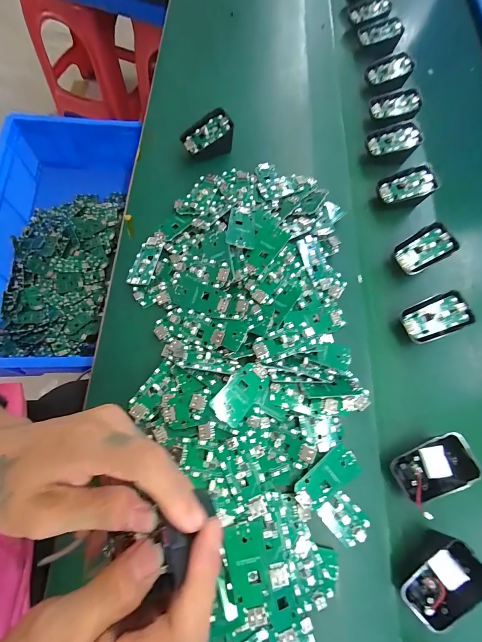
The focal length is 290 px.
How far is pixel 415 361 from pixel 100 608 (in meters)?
1.07

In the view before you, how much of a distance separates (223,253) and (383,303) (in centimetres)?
21.1

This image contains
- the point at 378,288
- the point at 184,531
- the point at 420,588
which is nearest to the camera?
the point at 184,531

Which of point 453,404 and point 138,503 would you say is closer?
point 138,503

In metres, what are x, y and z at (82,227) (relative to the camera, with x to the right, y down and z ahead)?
(-0.403, -0.237, 0.744)

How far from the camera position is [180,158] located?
40.6 cm

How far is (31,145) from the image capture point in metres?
0.79

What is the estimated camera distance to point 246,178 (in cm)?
39.5

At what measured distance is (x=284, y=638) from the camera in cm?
22.6

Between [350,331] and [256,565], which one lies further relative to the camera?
[350,331]

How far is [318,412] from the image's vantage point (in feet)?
0.91

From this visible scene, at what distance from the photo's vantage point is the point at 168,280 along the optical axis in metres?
0.34

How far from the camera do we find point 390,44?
1.758ft

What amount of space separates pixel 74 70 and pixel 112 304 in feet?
5.71

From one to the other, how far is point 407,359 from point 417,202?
2.369 ft

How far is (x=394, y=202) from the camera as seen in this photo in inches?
16.49

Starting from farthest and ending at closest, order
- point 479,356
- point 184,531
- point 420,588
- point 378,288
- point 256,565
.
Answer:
point 479,356 → point 378,288 → point 420,588 → point 256,565 → point 184,531

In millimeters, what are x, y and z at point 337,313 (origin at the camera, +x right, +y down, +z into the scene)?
(109, -9, 334)

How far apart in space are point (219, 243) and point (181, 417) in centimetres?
18.7

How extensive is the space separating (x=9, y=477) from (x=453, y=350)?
1120 mm

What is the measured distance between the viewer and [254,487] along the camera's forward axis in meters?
0.25

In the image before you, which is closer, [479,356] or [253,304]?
[253,304]

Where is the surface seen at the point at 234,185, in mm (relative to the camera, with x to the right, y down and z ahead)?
(-9, -177, 388)
